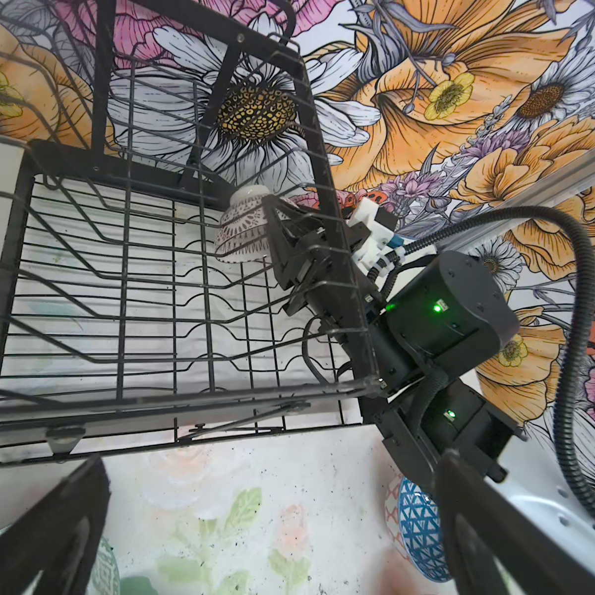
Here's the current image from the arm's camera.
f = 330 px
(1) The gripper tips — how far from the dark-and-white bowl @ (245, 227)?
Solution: 276 mm
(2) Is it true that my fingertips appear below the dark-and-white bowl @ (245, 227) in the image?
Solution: yes
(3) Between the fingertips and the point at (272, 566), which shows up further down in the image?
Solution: the point at (272, 566)
